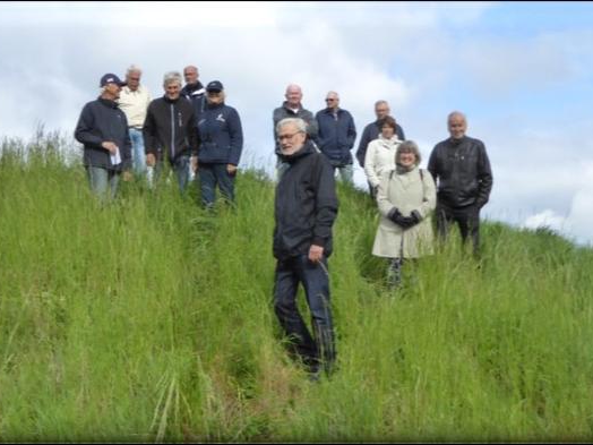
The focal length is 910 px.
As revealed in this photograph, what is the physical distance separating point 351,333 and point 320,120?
18.2ft

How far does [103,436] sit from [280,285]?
6.07 feet

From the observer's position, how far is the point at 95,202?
31.1ft

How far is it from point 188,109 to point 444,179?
3.25m

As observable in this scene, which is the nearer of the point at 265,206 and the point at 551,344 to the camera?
the point at 551,344

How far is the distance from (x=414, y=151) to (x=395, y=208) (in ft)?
1.87

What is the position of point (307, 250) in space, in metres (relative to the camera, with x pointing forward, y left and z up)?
(6.74, -0.08, -0.21)

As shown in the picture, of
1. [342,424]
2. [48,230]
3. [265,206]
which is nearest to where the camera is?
[342,424]

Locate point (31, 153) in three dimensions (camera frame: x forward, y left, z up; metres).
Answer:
(11.83, 3.50, 0.91)

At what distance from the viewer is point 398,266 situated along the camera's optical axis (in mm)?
8596

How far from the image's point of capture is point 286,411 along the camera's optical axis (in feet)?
21.3

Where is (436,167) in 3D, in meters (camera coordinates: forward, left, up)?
(9.51, -1.44, 0.57)

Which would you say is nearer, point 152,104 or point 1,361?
point 1,361

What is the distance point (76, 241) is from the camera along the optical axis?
8.41 metres

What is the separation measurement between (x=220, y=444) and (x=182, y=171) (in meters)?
5.34

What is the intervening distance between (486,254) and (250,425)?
4.09 m

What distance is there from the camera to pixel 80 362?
21.2ft

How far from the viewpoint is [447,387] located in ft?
21.1

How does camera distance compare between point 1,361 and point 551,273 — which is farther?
point 551,273

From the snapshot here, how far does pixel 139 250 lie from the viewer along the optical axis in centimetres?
840

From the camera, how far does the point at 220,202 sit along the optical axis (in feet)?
34.2

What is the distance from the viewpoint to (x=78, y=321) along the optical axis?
701cm

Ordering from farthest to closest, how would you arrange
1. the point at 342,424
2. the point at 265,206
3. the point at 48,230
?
the point at 265,206 → the point at 48,230 → the point at 342,424
